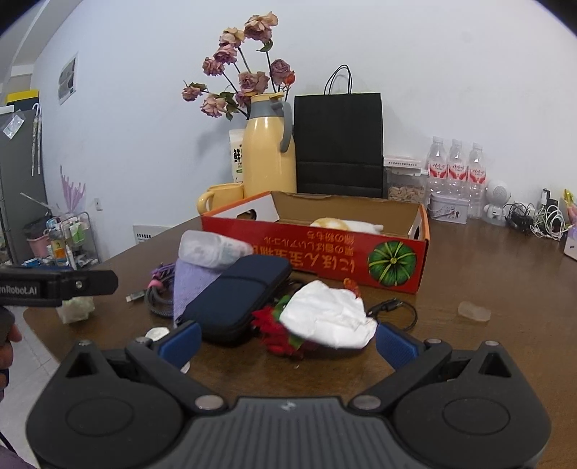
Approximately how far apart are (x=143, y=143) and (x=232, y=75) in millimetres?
569

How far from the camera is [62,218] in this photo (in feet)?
4.50

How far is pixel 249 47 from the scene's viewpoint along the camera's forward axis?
73.0cm

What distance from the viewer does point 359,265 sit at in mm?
324

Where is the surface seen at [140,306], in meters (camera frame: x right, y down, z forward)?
(-0.191, 0.058, 0.301)

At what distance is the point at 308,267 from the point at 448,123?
0.67m

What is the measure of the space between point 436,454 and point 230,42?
837mm

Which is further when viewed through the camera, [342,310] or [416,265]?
[416,265]

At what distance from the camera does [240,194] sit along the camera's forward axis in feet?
2.22

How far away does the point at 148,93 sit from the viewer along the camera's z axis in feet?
3.09

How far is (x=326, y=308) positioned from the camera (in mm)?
222

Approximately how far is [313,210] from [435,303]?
13.59 inches

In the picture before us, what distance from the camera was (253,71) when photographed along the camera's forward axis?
2.516 ft

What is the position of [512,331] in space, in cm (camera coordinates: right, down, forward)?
(25.4, 8.1, 21.8)

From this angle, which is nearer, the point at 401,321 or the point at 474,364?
the point at 474,364

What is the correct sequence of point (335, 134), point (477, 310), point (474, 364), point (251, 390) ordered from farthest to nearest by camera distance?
point (335, 134), point (477, 310), point (251, 390), point (474, 364)

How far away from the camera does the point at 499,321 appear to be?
0.782 feet

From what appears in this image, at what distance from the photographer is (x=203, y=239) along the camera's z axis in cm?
31.5

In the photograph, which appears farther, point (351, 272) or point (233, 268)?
point (351, 272)

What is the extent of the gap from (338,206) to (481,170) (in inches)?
18.78

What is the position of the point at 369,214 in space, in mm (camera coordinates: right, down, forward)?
(160, -93, 515)

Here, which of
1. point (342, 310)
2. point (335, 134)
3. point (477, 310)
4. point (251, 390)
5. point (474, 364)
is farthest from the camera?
point (335, 134)

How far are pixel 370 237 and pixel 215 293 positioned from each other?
0.18 meters
